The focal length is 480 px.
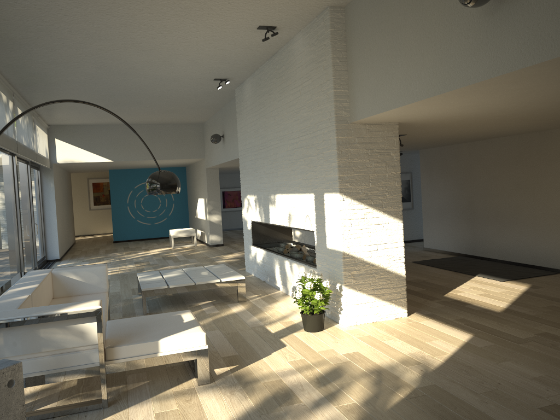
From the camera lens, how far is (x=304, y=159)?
5.37 metres

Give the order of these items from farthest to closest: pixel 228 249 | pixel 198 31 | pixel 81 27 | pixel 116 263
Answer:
pixel 228 249 > pixel 116 263 > pixel 198 31 > pixel 81 27

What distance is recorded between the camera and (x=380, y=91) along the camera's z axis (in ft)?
13.4

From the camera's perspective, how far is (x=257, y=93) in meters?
6.91

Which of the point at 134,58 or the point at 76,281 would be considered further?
the point at 134,58

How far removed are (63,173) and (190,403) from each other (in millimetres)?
11319

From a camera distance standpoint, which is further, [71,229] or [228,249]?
[71,229]

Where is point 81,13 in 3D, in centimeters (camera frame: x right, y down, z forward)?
(-181, -173, 441)

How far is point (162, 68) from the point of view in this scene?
21.2ft

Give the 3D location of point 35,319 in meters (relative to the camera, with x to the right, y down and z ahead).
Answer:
(-1.52, 0.72, 3.01)

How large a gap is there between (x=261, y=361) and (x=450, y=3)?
295cm

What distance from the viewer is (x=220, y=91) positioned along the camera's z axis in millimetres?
8192

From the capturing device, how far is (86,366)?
319cm

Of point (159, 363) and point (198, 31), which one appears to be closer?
point (159, 363)

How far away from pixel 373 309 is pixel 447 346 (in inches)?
36.4

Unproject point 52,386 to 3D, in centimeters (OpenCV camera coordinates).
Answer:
(-168, 135, 358)

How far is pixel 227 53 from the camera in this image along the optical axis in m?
5.96

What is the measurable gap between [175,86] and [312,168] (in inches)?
137

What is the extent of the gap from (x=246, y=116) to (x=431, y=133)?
282cm

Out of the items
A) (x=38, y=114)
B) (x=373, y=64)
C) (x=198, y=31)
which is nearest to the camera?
(x=373, y=64)

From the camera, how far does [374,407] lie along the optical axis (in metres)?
2.96

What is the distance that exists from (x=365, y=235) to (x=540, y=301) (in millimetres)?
2145

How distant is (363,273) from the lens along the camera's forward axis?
15.5 feet
